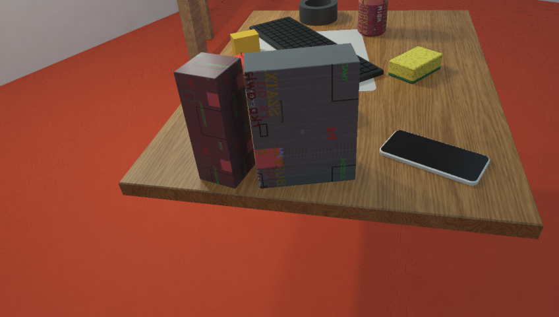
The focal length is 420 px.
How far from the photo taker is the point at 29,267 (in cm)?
140.9

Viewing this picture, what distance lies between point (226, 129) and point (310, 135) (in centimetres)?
12.2

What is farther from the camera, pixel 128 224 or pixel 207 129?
pixel 128 224

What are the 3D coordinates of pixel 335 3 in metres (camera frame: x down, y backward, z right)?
(-0.436, -1.198, 0.159)

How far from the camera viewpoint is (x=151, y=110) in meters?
2.18

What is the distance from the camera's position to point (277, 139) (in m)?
0.61

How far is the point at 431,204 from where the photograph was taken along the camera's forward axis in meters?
0.61

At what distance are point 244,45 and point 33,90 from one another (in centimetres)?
195.7

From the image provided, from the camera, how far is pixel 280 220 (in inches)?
58.80

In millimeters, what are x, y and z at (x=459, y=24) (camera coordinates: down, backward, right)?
(-356, -1133, 479)

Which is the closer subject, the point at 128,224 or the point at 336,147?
the point at 336,147

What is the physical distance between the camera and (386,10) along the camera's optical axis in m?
1.08

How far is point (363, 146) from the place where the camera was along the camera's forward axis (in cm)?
73.8

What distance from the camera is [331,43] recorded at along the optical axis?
3.458 ft

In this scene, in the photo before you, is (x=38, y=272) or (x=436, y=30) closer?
(x=436, y=30)

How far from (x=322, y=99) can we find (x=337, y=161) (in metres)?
0.11

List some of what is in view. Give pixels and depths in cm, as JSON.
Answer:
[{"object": "sponge", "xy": [414, 65], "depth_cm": 88.8}, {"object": "box", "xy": [217, 117], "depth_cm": 59.7}, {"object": "block", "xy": [245, 42], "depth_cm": 105.5}]

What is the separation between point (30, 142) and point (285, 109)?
1.87 metres
